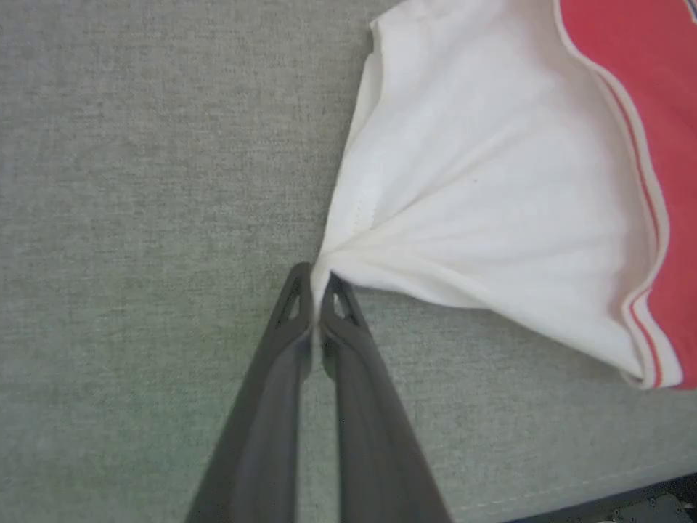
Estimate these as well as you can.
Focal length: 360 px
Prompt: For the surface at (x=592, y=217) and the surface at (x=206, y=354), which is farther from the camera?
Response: In this photo, of the surface at (x=592, y=217) and the surface at (x=206, y=354), the more distant one is the surface at (x=592, y=217).

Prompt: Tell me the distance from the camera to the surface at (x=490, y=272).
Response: The range from the camera to the surface at (x=490, y=272) is 12.0 centimeters.

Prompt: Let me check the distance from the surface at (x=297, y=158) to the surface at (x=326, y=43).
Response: The distance of the surface at (x=297, y=158) from the surface at (x=326, y=43) is about 4.3 centimeters.

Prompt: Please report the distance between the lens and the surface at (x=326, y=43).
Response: Relative to the camera, the surface at (x=326, y=43) sits at a depth of 11.9 centimeters.

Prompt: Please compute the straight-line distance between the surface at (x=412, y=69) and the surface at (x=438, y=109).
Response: In the real scene, the surface at (x=412, y=69) and the surface at (x=438, y=109) are separated by 1.6 centimeters, point to point.

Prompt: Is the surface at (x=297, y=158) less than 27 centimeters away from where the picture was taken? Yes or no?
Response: yes

